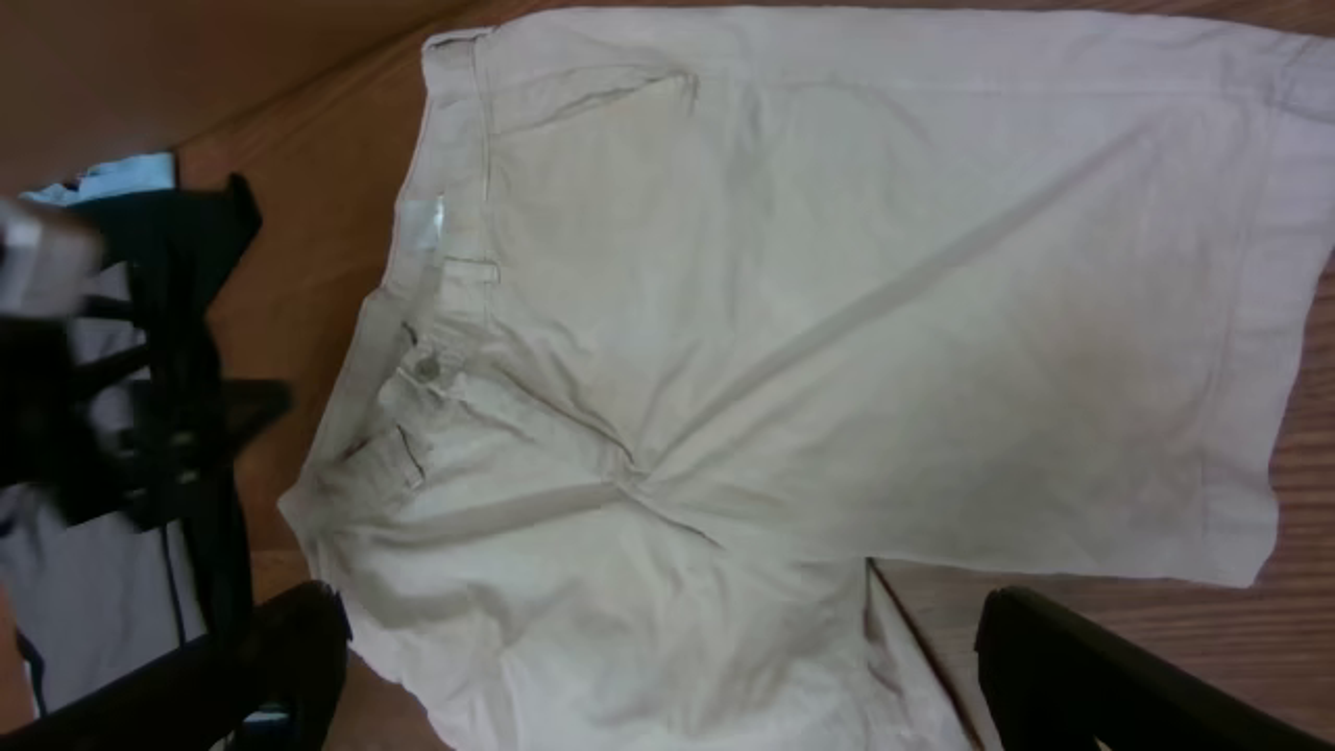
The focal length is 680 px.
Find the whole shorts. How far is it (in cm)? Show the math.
Position in the image: (835, 355)
Edges: (338, 378), (1294, 378)
Size in pixels = 1294 - 338 = 956 px
True size ≈ 60.0 cm
Depth = focal length × true size / size in pixels = 680 × 60.0 / 956 = 42.7 cm
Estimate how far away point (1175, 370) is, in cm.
32.8
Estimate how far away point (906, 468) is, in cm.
37.8
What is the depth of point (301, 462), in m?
0.564
